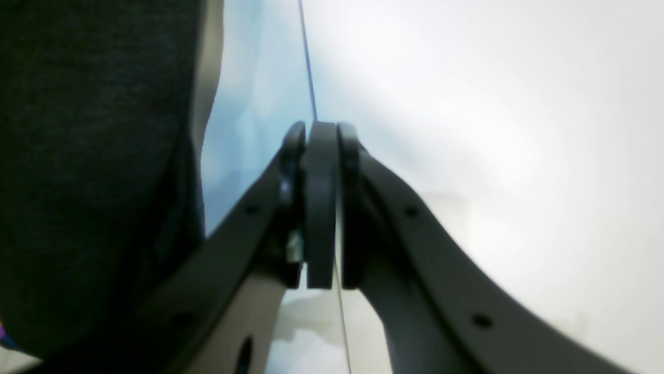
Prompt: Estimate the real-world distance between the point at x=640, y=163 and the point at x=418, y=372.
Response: 6.2 inches

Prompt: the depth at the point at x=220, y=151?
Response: 7.5 inches

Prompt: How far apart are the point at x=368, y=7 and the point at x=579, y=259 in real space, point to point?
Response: 5.9 inches

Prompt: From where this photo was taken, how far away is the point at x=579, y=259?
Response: 6.9 inches

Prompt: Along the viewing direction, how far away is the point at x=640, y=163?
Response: 6.5 inches

